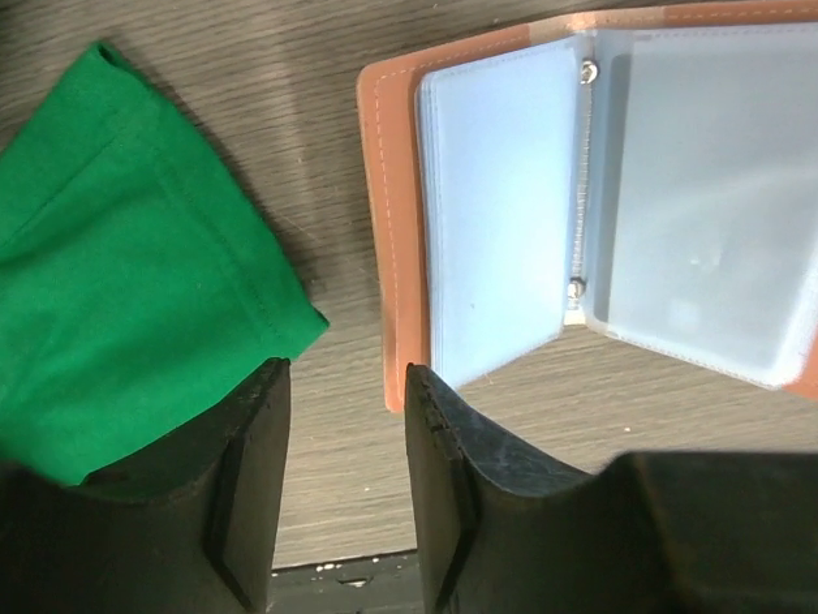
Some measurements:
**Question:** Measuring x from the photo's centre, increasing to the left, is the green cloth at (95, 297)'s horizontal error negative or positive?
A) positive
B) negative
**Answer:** A

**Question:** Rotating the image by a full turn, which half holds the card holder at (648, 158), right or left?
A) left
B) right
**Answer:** B

